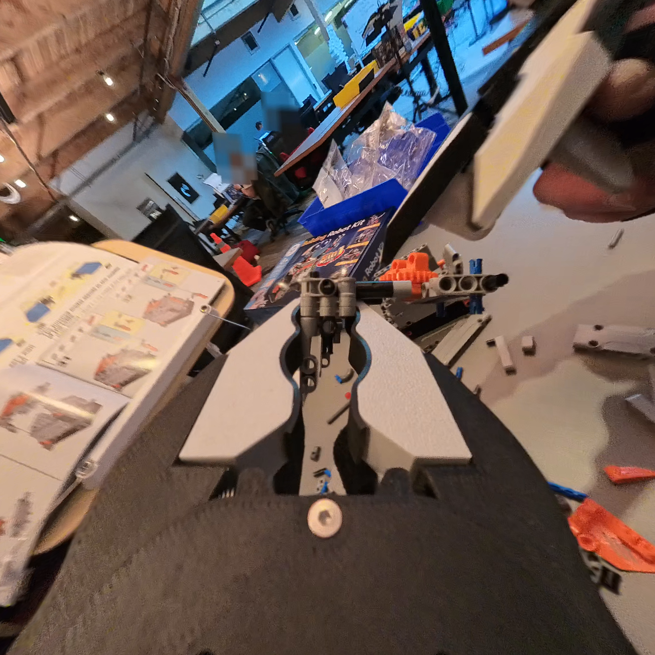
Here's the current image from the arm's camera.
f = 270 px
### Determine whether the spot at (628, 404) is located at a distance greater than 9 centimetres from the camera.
yes

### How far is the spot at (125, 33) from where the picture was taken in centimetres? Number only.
426.0

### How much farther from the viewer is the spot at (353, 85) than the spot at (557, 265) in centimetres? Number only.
196.2

